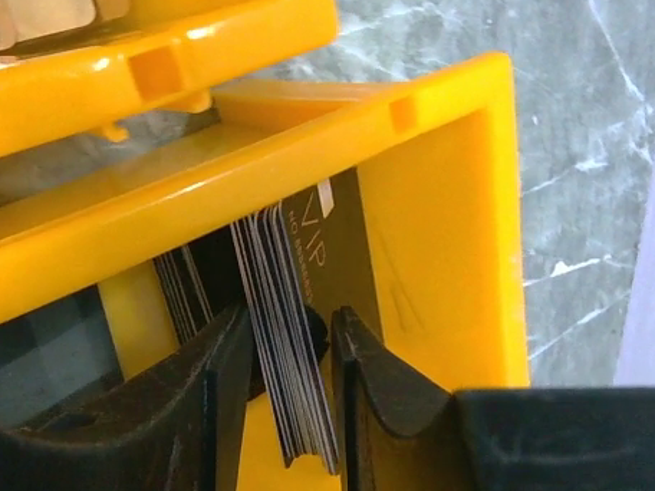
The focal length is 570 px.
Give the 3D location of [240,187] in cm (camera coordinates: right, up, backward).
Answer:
(-1.5, 1.0, -9.4)

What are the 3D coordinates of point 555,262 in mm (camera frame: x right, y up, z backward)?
(124, -9, -311)

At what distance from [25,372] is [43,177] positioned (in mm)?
54

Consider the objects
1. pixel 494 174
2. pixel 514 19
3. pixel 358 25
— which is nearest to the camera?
pixel 494 174

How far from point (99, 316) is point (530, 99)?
21.0 centimetres

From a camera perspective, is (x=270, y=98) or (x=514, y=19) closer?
(x=270, y=98)

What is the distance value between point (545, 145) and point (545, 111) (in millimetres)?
17

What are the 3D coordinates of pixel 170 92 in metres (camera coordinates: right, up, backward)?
(-0.023, 0.023, -0.083)

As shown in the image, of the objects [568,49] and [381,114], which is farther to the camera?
[568,49]

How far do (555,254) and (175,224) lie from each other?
0.266 metres

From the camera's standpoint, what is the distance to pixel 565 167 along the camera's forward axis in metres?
0.295

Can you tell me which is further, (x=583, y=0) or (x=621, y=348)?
(x=621, y=348)

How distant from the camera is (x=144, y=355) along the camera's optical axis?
16.9cm

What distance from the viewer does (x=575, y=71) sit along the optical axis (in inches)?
10.99

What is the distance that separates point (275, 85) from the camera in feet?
0.533

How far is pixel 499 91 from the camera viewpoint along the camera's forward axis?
126 mm

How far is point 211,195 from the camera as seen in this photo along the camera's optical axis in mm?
91

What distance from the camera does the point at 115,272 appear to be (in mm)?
85

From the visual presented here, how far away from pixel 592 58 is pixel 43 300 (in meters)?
0.288

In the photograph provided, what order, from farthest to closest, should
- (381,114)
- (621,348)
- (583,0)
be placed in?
(621,348), (583,0), (381,114)

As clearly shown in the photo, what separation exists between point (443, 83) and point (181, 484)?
0.088 meters

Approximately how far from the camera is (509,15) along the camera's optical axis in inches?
9.47

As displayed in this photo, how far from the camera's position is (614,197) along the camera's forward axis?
333mm
